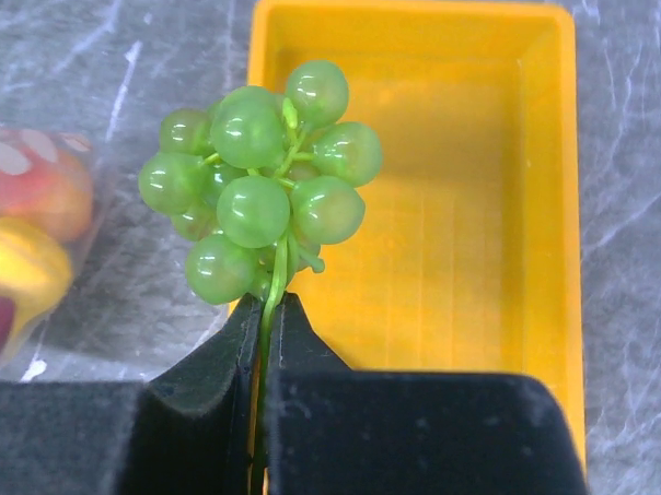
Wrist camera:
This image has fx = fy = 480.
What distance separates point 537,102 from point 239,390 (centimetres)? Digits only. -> 40.0
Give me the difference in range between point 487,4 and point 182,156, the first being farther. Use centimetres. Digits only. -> 24.4
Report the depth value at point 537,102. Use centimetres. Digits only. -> 39.9
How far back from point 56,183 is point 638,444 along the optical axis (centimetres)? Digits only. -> 8.4
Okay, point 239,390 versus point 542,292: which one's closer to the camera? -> point 239,390
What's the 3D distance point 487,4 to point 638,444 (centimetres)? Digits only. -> 36.7
